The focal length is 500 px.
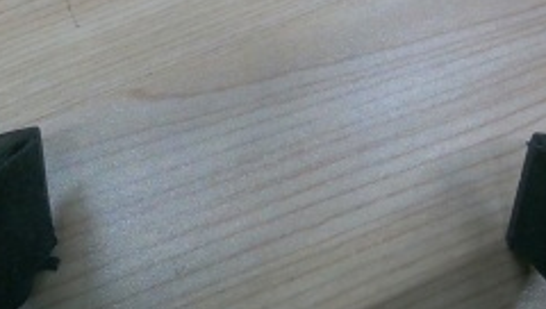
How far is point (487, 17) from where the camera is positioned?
0.10m

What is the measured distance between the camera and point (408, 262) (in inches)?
3.21

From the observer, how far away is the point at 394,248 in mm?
82

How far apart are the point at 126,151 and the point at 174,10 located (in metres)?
0.03

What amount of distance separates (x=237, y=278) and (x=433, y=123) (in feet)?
0.15

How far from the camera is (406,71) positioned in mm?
97

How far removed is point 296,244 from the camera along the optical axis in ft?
0.27

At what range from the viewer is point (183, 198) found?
0.08m

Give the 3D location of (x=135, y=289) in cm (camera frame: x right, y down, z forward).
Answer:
(-2.1, 2.1, 7.6)

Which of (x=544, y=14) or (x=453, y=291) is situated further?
(x=544, y=14)

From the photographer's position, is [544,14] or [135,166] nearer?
[135,166]

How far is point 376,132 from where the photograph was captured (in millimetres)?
91

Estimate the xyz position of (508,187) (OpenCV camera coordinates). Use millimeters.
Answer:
(41, 6, 89)

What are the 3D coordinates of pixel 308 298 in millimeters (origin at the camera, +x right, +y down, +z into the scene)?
(5, 22, 78)

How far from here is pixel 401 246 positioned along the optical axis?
0.08m

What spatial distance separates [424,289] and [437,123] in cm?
3.1

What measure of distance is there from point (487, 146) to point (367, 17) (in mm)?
35

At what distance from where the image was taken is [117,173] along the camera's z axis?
0.273 ft

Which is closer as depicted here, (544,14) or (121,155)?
(121,155)
